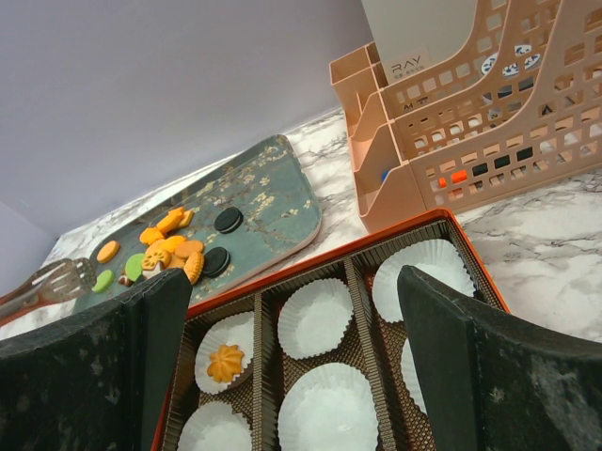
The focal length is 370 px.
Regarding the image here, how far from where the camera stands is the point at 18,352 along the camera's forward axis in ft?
0.221

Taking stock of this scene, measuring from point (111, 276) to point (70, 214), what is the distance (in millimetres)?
368

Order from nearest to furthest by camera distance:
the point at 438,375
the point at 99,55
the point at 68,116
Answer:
the point at 438,375 → the point at 99,55 → the point at 68,116

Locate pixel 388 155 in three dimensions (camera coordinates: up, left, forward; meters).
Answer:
(0.087, -0.100, 0.440)

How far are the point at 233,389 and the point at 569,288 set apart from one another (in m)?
0.320

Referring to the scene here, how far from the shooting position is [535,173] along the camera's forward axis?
0.360m

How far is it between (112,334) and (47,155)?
0.855 metres

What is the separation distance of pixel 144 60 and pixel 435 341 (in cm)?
68.4

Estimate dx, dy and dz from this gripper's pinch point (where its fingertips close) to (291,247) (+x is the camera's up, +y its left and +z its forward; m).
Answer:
(-0.005, 0.011, 0.329)

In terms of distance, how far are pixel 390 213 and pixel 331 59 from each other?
0.353 meters

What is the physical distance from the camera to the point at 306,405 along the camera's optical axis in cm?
32.6

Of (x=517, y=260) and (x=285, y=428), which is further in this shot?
(x=517, y=260)

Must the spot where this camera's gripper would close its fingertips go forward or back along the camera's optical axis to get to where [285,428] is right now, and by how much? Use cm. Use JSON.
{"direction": "forward", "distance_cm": 16.0}

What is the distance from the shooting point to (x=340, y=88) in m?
0.547

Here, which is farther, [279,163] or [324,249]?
[279,163]

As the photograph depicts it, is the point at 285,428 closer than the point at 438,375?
No

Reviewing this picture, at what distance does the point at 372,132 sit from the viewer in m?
0.506

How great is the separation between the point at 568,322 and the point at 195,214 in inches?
21.73

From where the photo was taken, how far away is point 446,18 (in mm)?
444

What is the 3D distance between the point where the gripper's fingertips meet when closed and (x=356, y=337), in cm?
22.6

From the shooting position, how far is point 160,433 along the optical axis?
33.1cm

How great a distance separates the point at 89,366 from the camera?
83 mm

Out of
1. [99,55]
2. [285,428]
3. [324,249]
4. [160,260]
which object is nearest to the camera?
[285,428]

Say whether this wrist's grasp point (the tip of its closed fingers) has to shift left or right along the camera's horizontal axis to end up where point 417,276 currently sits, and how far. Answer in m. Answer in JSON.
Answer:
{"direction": "right", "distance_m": 0.044}

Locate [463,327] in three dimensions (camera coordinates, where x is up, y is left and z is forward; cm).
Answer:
(-2.4, -3.8, 8.7)

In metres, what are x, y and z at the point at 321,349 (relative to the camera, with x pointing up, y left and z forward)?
(-0.118, -0.017, 0.360)

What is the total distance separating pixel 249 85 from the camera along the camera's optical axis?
25.73 inches
